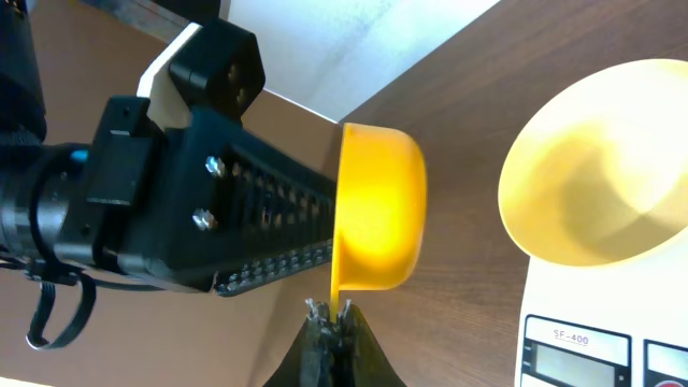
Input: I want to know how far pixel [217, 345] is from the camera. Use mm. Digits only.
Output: 822
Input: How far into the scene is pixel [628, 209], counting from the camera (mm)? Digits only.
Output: 205
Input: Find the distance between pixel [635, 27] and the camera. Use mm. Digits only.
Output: 293
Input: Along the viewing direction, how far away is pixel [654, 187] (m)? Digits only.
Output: 0.197
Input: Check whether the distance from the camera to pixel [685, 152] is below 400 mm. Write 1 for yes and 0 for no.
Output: 1
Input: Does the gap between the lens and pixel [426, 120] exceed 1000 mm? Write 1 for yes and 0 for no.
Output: 0
